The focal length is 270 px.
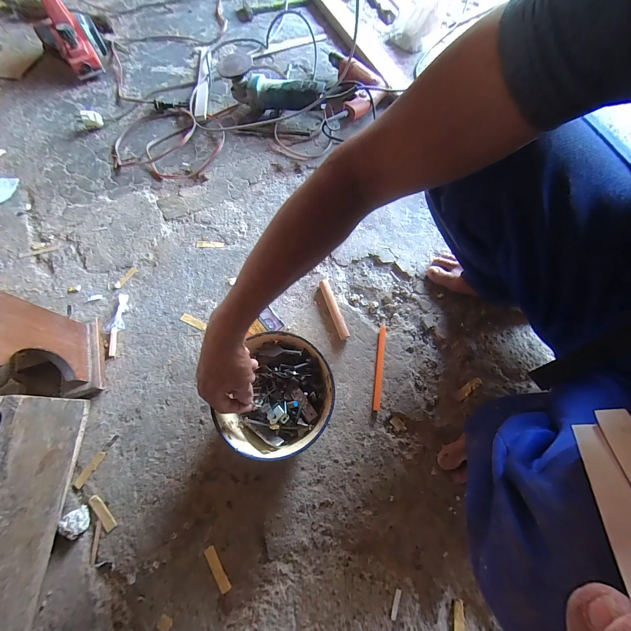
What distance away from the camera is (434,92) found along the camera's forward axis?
0.703ft

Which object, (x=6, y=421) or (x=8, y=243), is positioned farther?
(x=8, y=243)

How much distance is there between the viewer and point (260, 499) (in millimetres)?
431

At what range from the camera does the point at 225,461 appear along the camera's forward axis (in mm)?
451

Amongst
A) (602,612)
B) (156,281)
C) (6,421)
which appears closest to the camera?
(602,612)

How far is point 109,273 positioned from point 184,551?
0.538 metres

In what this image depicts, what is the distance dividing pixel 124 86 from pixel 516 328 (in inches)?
47.19

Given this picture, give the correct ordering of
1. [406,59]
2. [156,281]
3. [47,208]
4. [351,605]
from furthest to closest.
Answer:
[406,59]
[47,208]
[156,281]
[351,605]

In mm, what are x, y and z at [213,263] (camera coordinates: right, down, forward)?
(-222, -114, 588)

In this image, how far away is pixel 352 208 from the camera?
0.865ft

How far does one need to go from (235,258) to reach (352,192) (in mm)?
399

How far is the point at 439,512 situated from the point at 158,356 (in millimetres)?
552

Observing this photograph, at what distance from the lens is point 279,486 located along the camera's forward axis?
436mm

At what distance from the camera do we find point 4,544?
33.3cm

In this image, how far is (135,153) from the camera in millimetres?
699

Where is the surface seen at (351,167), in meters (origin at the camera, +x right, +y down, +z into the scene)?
(0.033, -0.135, 0.248)

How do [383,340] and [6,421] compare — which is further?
[383,340]

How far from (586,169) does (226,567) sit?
0.642 metres

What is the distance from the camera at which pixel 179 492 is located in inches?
17.15

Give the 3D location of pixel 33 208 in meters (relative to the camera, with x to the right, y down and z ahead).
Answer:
(-0.677, -0.257, 0.649)

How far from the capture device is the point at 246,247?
604mm

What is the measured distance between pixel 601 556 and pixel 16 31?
5.533 feet

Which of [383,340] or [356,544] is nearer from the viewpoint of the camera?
[356,544]
